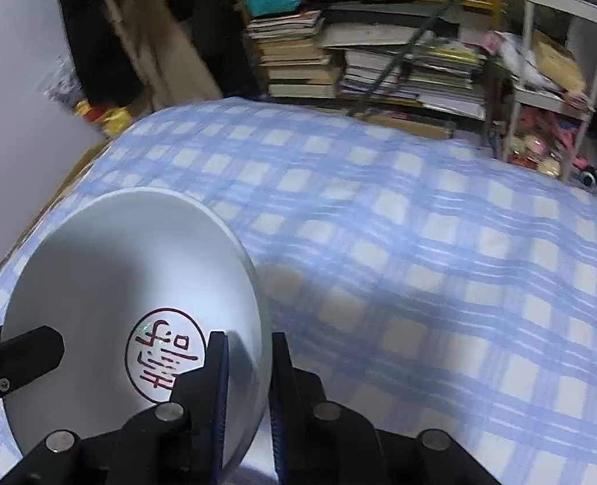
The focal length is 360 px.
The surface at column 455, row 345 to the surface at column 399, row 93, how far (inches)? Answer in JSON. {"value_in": 34.7}
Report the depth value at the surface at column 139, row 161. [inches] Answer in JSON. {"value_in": 16.6}
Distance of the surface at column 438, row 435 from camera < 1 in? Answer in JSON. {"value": false}
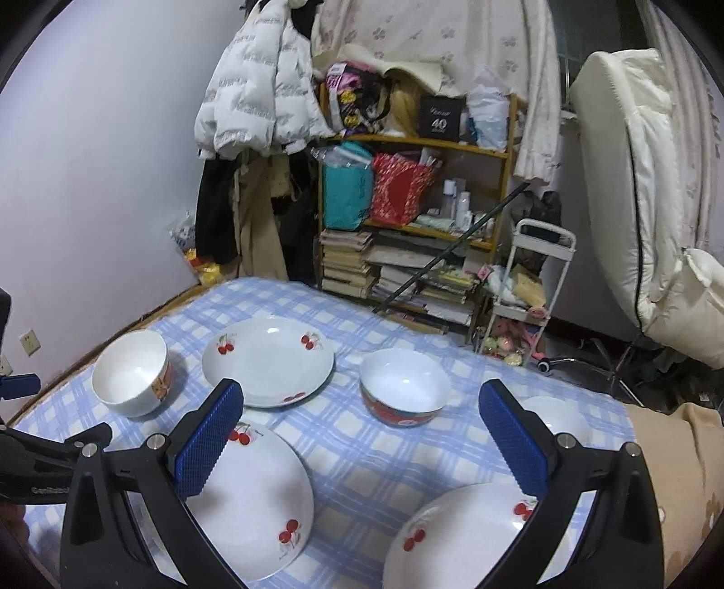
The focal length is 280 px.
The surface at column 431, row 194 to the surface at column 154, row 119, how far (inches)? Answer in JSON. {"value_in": 48.5}
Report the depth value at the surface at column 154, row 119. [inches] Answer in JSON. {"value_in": 29.3}
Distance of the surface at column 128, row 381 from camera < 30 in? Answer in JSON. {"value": true}
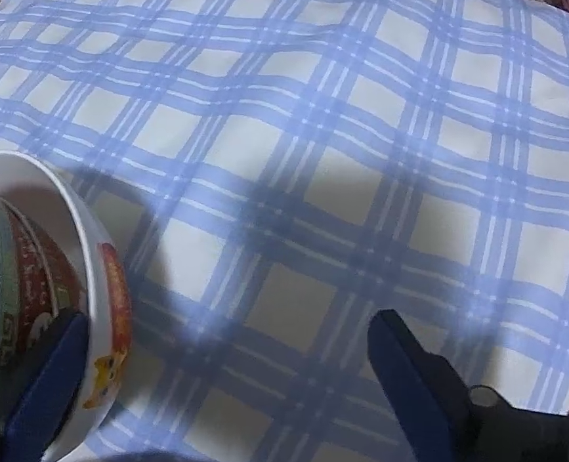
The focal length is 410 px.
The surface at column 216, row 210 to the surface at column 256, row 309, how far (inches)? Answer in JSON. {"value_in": 1.8}
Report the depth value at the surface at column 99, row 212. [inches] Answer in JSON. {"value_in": 7.2}
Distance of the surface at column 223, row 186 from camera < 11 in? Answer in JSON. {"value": true}
